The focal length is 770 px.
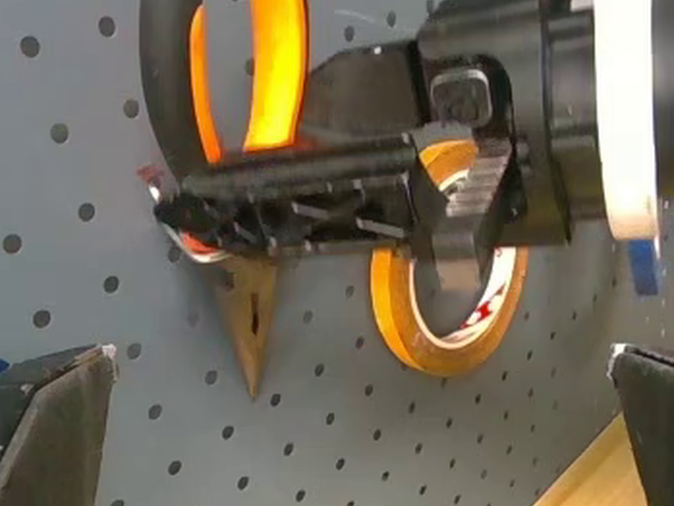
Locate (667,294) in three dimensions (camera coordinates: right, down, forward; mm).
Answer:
(232, 30, 544)

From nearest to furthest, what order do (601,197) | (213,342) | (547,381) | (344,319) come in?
(601,197), (213,342), (344,319), (547,381)

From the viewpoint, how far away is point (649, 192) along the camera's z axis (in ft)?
0.55

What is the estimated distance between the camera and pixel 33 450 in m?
0.07

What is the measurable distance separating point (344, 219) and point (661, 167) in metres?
0.07

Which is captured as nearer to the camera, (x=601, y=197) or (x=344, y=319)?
(x=601, y=197)

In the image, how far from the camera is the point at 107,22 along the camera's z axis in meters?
0.22

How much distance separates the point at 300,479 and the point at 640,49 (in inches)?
8.40

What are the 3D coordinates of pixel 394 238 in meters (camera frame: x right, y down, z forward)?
(0.013, -0.003, 0.171)

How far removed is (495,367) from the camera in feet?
1.30

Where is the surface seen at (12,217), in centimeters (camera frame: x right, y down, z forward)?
(-9.2, -1.0, 21.2)

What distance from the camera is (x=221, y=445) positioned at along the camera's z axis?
10.79 inches

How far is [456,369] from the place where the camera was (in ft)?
1.15

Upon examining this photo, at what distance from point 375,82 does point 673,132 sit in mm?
92

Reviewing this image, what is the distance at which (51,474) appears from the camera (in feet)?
0.26

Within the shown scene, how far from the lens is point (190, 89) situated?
8.99 inches

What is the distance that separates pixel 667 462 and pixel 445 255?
7.0cm

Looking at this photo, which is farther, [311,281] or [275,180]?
[311,281]

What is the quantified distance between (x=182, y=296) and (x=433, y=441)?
0.17 meters

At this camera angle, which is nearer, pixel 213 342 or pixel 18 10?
pixel 18 10

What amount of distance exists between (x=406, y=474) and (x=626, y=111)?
238 millimetres

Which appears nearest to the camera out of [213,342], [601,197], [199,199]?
[601,197]

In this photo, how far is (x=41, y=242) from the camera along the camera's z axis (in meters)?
0.22
